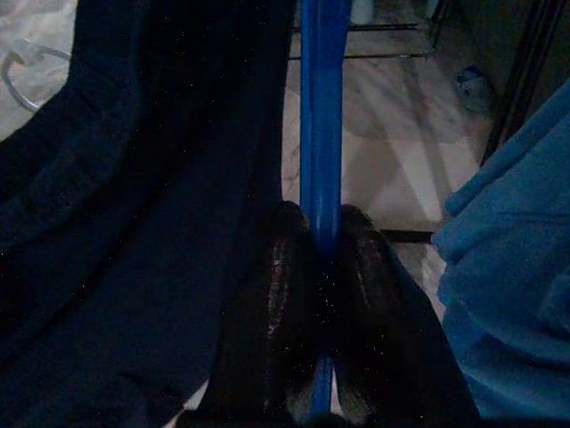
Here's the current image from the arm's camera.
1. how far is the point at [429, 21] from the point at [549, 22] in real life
62.4 centimeters
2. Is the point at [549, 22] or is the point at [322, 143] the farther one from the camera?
the point at [549, 22]
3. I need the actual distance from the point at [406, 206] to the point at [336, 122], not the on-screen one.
78.4 centimeters
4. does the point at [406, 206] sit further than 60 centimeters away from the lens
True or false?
true
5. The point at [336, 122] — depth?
7.5 centimeters
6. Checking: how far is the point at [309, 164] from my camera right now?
7.7 centimeters
